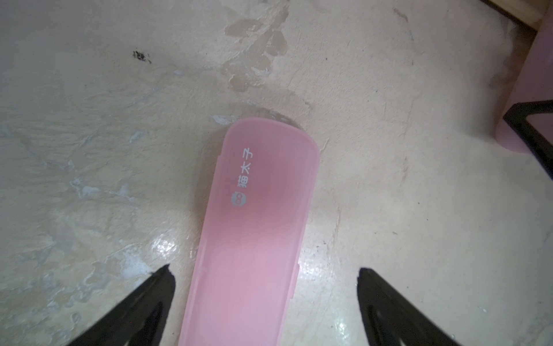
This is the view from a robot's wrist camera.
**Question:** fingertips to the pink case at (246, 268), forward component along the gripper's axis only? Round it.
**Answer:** 0.03m.

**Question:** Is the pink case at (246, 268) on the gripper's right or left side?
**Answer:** Left.

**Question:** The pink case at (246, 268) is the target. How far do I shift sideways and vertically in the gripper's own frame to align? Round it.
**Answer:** Left: 0.02m, down: 0.03m.

